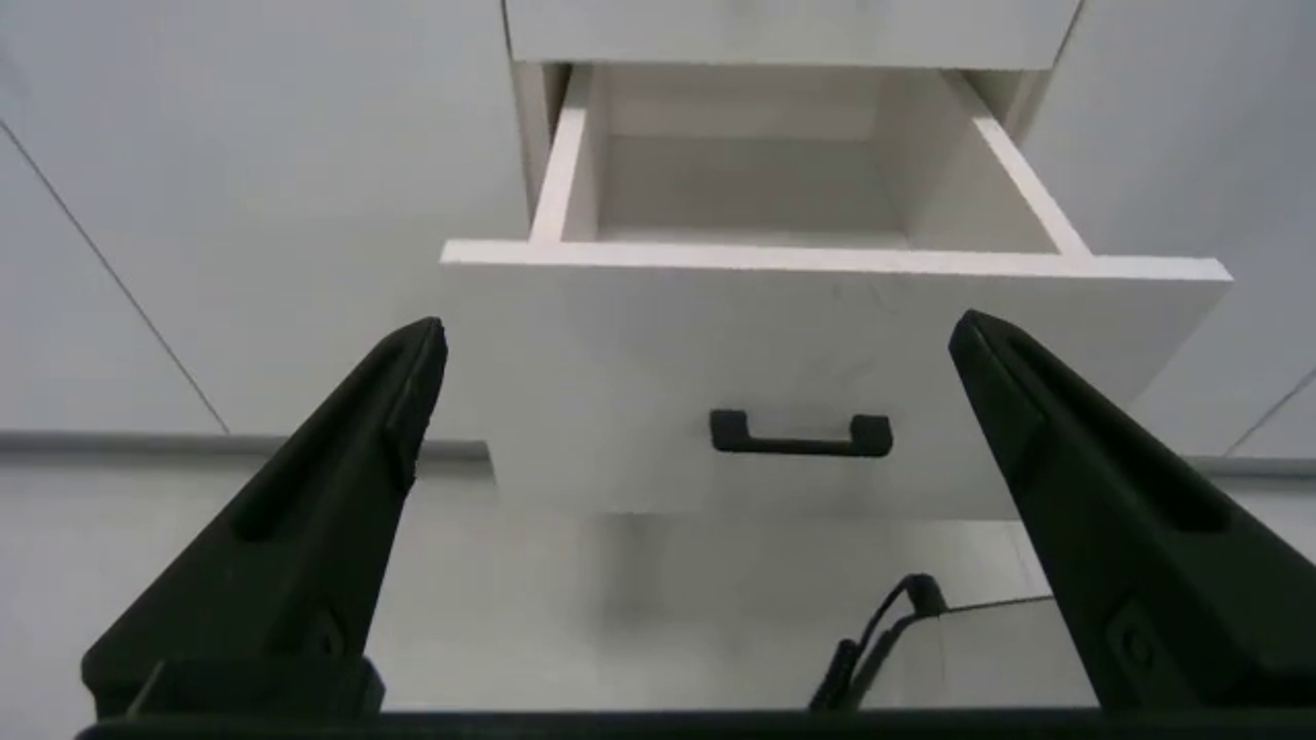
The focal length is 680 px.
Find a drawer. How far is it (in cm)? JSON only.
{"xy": [792, 212], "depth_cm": 62.8}
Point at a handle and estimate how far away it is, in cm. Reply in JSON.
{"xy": [728, 422], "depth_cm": 36.3}
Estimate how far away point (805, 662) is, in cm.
70.7
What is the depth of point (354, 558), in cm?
8.9
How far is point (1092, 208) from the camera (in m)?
0.537
